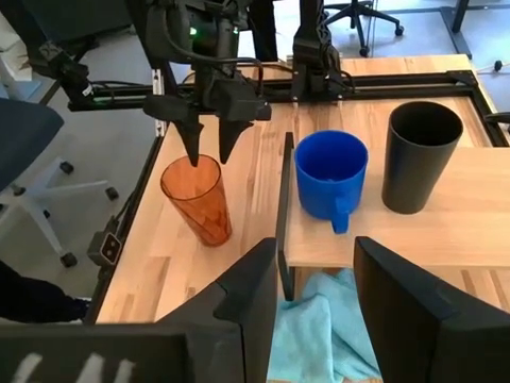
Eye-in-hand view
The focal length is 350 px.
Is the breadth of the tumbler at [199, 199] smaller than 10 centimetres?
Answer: Yes
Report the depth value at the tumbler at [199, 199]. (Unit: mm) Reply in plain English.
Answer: The camera is separated from the tumbler at [199, 199] by 497 millimetres.
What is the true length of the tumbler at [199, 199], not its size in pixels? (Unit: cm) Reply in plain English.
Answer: Along its longest axis, the tumbler at [199, 199] measures 14.8 centimetres.
